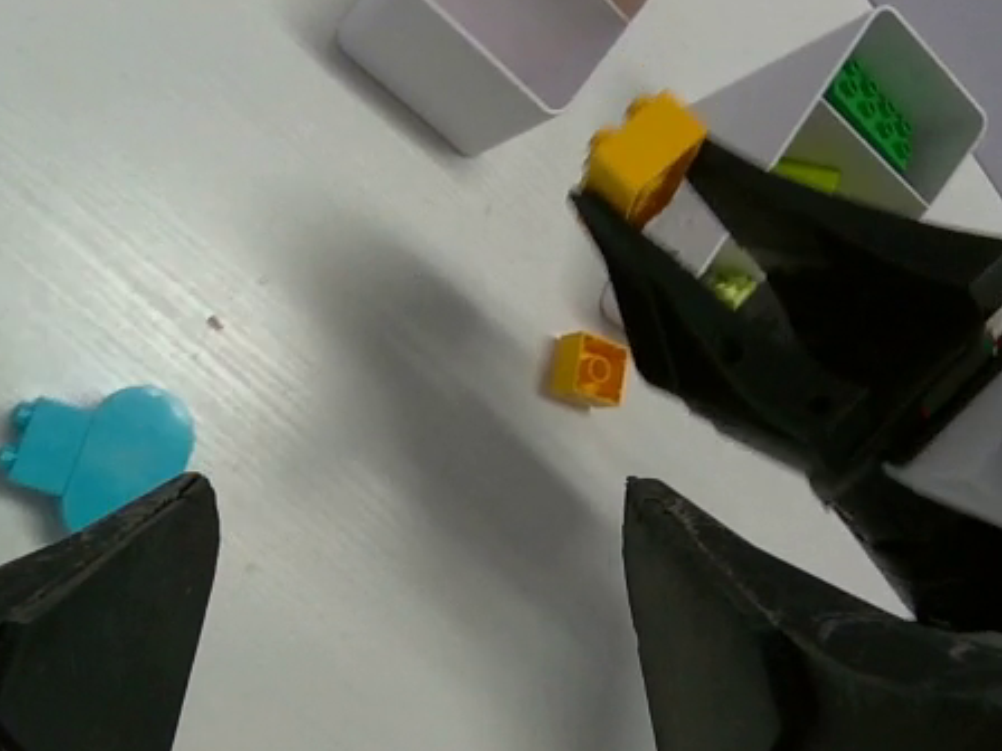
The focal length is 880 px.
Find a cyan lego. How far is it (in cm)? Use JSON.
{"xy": [95, 457], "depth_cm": 31.6}
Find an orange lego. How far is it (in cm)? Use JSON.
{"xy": [636, 164], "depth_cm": 26.7}
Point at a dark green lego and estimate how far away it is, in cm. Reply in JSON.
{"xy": [855, 92], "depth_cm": 42.4}
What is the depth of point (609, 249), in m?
0.290
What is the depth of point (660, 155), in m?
0.268
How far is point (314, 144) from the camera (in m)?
0.400
